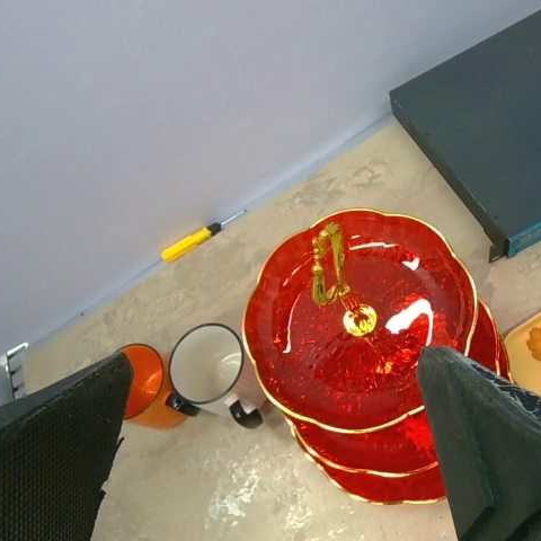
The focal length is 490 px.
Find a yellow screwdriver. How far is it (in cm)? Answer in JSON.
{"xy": [183, 247], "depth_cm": 71.7}
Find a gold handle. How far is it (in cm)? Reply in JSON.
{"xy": [358, 316], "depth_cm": 33.9}
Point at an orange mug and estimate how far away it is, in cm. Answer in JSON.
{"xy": [150, 411], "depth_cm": 52.9}
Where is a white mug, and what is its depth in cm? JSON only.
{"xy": [222, 365], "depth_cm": 57.0}
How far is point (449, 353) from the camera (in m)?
0.135
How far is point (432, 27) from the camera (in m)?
0.658
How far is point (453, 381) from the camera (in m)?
0.118
